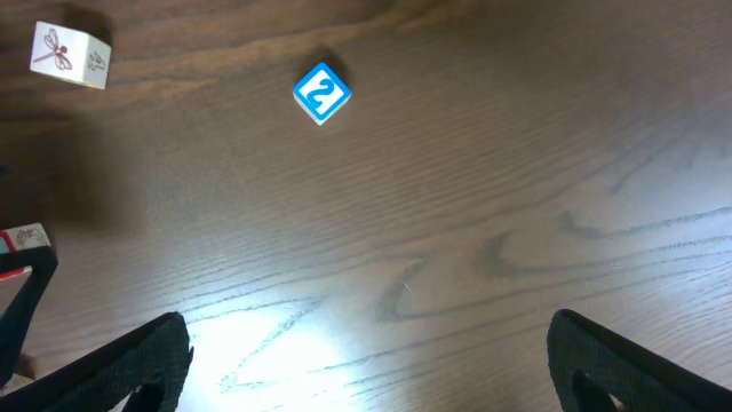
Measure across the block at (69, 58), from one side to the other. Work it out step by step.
Real span ~ 3.1 cm
Edges: (64, 80), (76, 31)
Span in the image = sqrt((76 - 64)**2 + (80 - 31)**2) = 50 px
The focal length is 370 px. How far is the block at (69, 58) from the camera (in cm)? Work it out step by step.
Distance = focal length * real span / span in the image = 370 * 3.1 / 50 = 22.9 cm
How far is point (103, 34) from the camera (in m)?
0.26
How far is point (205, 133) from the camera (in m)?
0.27
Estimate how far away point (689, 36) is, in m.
0.32
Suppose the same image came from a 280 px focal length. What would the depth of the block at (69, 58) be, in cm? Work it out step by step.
Distance = focal length * real span / span in the image = 280 * 3.1 / 50 = 17.4 cm
